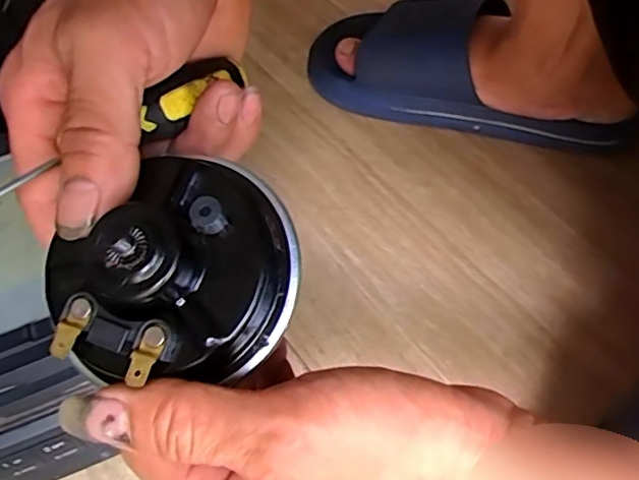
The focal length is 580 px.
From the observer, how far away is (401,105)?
0.488 meters

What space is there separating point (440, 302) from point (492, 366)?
0.185 ft

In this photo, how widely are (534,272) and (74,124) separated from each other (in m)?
0.338

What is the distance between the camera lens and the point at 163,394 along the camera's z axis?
0.167 metres

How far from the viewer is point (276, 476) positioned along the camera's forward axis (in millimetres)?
150

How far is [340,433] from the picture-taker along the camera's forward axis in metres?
0.152

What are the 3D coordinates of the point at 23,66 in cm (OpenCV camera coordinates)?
(-10.1, -5.9, 19.9)

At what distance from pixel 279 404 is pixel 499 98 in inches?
14.24

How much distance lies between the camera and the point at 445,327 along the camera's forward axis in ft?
1.302

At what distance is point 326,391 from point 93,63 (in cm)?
12.3

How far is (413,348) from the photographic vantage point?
392 mm

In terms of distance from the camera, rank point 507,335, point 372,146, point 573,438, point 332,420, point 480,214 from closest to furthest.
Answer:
point 332,420, point 573,438, point 507,335, point 480,214, point 372,146

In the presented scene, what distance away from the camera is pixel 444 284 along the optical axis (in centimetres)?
41.7

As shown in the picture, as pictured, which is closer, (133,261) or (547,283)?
(133,261)

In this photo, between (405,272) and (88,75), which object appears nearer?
(88,75)

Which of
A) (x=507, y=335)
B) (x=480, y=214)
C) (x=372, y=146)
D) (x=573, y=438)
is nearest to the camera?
(x=573, y=438)

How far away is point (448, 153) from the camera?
482mm

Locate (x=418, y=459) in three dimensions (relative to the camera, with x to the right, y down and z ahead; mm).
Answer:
(26, 58, 153)

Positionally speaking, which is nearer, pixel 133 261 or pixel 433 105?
pixel 133 261

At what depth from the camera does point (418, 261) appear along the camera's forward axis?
1.410ft

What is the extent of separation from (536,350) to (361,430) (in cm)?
26.6

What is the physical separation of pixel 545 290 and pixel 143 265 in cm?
32.3

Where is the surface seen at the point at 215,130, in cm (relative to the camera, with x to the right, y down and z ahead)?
(-4.0, -4.2, 22.5)
